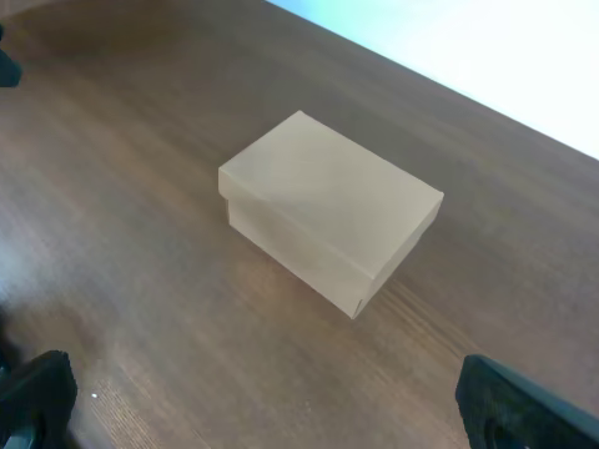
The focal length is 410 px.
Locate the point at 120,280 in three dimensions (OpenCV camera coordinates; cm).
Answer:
(-20.8, 6.4, 45.3)

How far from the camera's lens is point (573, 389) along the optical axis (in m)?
0.424

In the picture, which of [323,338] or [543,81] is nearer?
[323,338]

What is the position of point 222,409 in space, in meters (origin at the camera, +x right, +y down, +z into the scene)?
(-0.074, 0.178, 0.382)

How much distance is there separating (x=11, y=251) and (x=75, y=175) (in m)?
0.134

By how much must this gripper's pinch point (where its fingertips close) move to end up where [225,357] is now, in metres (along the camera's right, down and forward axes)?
(-0.069, 0.102, 0.318)

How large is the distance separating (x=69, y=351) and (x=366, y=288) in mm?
309

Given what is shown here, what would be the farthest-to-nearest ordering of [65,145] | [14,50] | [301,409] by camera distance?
[14,50] > [65,145] > [301,409]

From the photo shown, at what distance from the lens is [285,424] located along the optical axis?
38.0cm

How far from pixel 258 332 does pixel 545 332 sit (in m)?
0.311

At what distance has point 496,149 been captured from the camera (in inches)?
24.90

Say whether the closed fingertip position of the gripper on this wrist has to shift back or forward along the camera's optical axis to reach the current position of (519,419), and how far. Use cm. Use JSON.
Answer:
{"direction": "back", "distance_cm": 1.9}

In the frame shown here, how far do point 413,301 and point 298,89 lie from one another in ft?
1.338

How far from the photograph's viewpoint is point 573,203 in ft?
1.891

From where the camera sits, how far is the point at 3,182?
0.524 metres

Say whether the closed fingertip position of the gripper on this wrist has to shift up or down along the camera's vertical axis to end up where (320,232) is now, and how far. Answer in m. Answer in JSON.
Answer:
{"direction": "up", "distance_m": 0.027}

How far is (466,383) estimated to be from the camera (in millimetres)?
95

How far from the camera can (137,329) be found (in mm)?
420

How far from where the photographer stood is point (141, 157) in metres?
0.571

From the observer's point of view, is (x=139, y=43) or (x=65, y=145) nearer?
(x=65, y=145)

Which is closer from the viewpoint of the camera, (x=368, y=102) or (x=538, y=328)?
(x=538, y=328)

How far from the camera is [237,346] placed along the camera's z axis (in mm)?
420

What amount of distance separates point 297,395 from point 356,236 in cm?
16.6

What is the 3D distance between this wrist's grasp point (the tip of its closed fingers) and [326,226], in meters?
0.302

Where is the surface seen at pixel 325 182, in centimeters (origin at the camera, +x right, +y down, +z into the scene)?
(2.6, -4.4, 42.7)

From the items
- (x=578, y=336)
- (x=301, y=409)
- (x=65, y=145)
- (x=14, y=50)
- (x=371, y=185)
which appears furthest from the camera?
(x=14, y=50)

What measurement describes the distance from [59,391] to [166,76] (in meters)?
0.696
